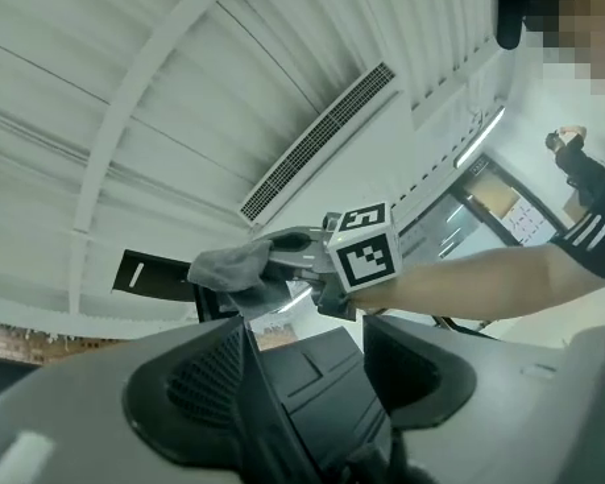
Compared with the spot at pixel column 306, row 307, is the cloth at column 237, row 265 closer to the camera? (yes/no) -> Yes
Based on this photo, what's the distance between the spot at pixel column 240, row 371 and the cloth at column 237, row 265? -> 15.1 centimetres
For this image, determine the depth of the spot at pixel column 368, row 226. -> 19.1 centimetres
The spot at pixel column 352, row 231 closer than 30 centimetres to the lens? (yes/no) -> Yes
